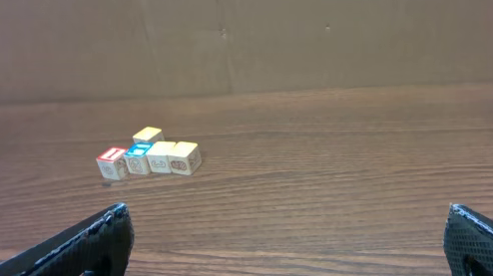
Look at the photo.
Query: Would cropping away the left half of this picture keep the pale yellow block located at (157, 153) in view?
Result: no
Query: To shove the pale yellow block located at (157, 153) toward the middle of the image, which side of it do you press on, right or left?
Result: left
